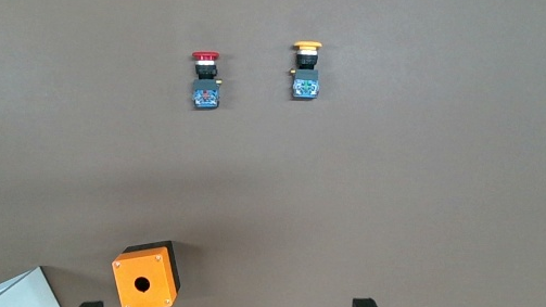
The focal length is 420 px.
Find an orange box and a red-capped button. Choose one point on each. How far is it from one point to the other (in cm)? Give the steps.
Orange box: at (147, 277), depth ≈ 58.5 cm
Red-capped button: at (202, 55), depth ≈ 58.1 cm
Offset in the image plane ≈ 31.8 cm
Depth offset = 58.5 - 58.1 = 0.4 cm
Distance = √(offset in the image plane² + depth offset²) = √(31.8² + 0.4²) = 31.8 cm
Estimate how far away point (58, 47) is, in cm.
60.8
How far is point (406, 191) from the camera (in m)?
0.626
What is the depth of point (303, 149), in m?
0.621
